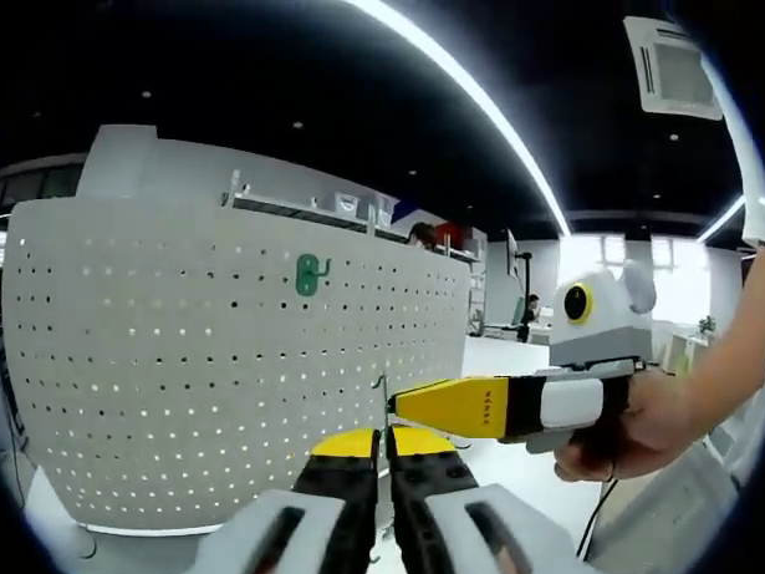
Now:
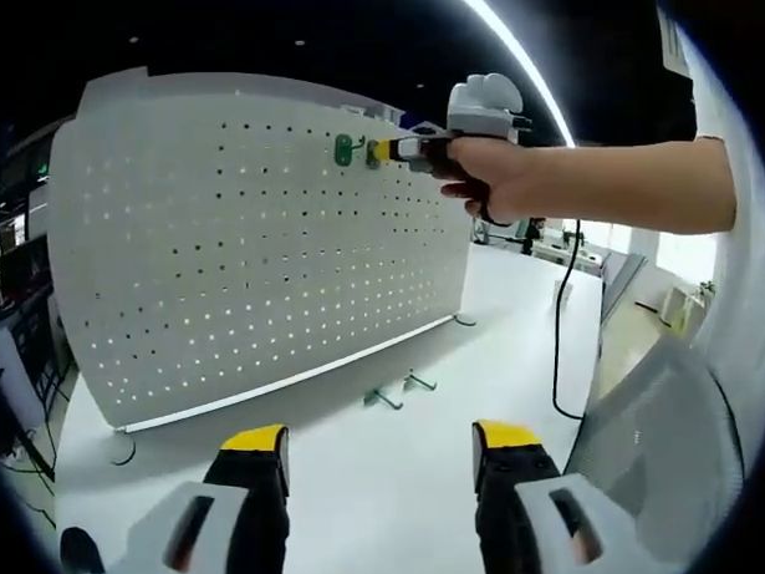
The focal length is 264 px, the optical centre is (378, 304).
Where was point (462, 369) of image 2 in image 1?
hidden
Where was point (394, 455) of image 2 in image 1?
out of view
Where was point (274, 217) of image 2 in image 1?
[223, 361]
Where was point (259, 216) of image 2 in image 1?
[205, 359]
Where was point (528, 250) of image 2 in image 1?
[523, 337]
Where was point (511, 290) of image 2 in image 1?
hidden
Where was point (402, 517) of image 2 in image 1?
out of view
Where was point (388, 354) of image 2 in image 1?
hidden
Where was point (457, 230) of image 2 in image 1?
[448, 349]
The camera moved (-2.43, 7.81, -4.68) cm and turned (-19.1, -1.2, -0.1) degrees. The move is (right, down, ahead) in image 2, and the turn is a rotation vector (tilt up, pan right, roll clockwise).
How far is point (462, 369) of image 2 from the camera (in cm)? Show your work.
Match in image 1: hidden, so can't triangulate
Depth ≈ 41.6 cm
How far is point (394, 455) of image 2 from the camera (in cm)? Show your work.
Match in image 1: out of view, so can't triangulate
Depth ≈ 25.4 cm
